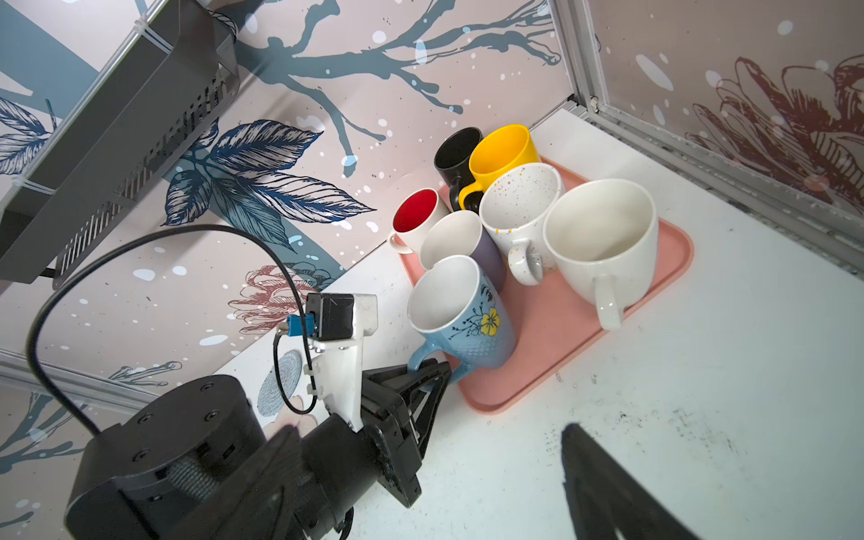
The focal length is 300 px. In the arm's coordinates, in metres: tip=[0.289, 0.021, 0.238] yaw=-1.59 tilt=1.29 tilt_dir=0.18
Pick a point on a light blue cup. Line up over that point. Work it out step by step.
Light blue cup: at (475, 340)
Spot straight below the gripper: (594, 517)
Offset right in the picture ≈ -0.042 m
Offset up in the picture ≈ 0.114 m
Picture right, in the arm's axes = (cos(yaw), sin(yaw)) = (cos(-1.59), sin(-1.59)) = (-0.019, -1.000)
Picture up, in the arm's axes = (-sin(yaw), cos(yaw)) = (1.000, -0.019)
Move = offset right * picture right + offset up * picture up = -0.042 * (-0.019, -1.000) + 0.114 * (1.000, -0.019) = (0.115, 0.040) m
New position = tip + move = (0.289, 0.021) + (0.115, 0.040) = (0.404, 0.061) m
Distance to move = sqrt(0.115^2 + 0.040^2) = 0.122 m
Lined up already (within 0.02 m)? 0.122 >= 0.02, so no
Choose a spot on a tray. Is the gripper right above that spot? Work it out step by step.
Tray: at (556, 323)
Spot straight below the gripper: (594, 517)
Offset right in the picture ≈ 0.018 m, ignoring height (the point only appears left of the landing spot because of the viewpoint)
Offset up in the picture ≈ 0.152 m
Picture right, in the arm's axes = (cos(yaw), sin(yaw)) = (cos(-1.59), sin(-1.59)) = (-0.019, -1.000)
Picture up, in the arm's axes = (-sin(yaw), cos(yaw)) = (1.000, -0.019)
Move = offset right * picture right + offset up * picture up = 0.018 * (-0.019, -1.000) + 0.152 * (1.000, -0.019) = (0.152, -0.021) m
New position = tip + move = (0.289, 0.021) + (0.152, -0.021) = (0.441, 0.000) m
Distance to move = sqrt(0.152^2 + (-0.021)^2) = 0.153 m
Lined up (within 0.02 m)? 0.153 >= 0.02, so no
